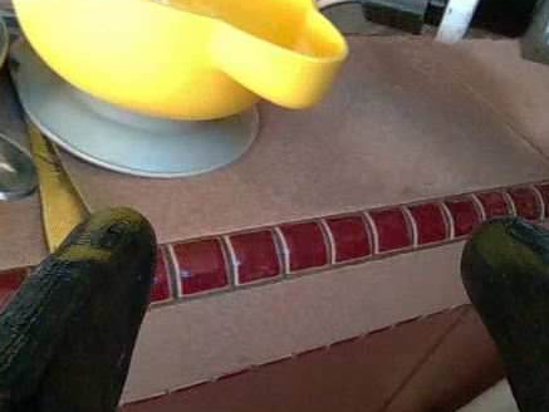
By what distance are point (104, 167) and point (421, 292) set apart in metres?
0.15

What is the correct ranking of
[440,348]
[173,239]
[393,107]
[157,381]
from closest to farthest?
[173,239] < [157,381] < [393,107] < [440,348]

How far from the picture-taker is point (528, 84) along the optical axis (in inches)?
12.68

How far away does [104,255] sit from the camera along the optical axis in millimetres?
79

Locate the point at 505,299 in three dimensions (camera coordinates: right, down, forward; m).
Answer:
(0.039, 0.016, 0.085)

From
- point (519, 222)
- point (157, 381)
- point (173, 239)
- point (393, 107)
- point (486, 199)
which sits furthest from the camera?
point (393, 107)

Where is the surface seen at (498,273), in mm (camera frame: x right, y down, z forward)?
(39, 12, 87)

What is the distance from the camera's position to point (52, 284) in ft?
0.23

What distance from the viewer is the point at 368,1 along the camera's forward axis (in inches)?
7.91

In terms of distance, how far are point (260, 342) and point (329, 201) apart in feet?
0.20

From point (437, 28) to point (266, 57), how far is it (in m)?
0.09

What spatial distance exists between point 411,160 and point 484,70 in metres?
0.14

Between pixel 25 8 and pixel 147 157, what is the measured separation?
6.2 centimetres

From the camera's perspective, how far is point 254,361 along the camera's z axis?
0.21 m

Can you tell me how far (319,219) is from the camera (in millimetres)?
188

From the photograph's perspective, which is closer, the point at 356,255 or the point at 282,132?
the point at 356,255

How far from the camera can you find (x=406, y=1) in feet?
0.64

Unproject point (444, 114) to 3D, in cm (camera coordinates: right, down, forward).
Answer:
(9.0, -4.9, 26.9)

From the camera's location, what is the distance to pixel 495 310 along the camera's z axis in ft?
0.29

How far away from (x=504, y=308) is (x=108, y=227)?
0.07 m

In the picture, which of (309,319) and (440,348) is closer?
(309,319)

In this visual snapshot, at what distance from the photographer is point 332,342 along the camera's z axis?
0.759 feet
